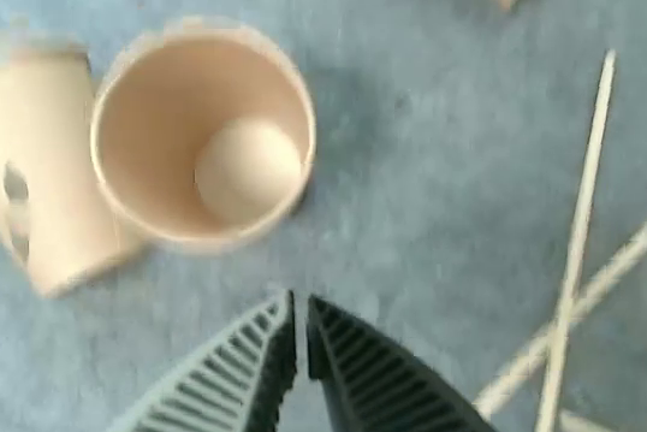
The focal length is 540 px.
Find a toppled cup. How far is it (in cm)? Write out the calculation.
Position in the image: (31, 185)
Opposite edges: (4, 55), (78, 282)
Apparent size = √((78 − 4)² + (282 − 55)²) = 239 px
Physical size ≈ 8.9 cm
Depth = focal length × physical size / apparent size = 540 × 8.9 / 239 = 20.1 cm
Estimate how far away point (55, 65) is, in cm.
21.0
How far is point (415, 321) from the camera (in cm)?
25.8
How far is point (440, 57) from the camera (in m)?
0.264
